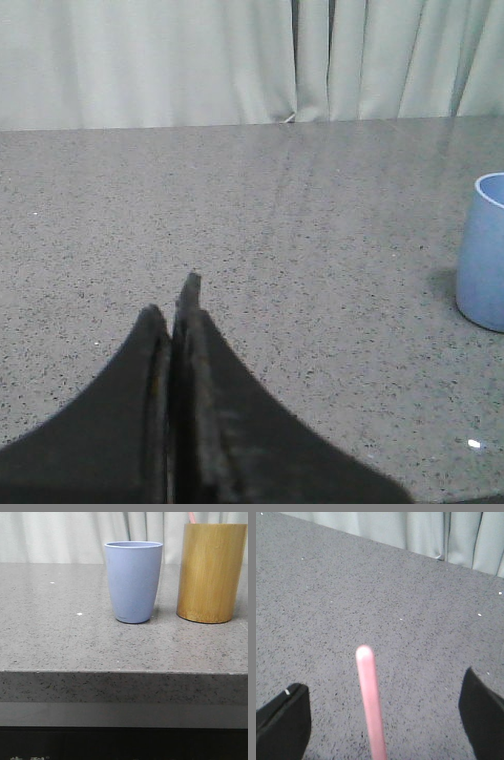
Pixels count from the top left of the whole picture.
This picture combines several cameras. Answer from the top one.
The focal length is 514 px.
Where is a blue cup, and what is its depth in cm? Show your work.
Location: (487, 253)
Edges: (485, 176), (485, 327)
Size in pixels = 327 - 176 = 151 px
Real size ≈ 11.6 cm
Depth = focal length * real size / size in pixels = 514 * 11.6 / 151 = 39.5 cm
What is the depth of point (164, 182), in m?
0.638
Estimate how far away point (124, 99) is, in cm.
79.7
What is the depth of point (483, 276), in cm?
38.1
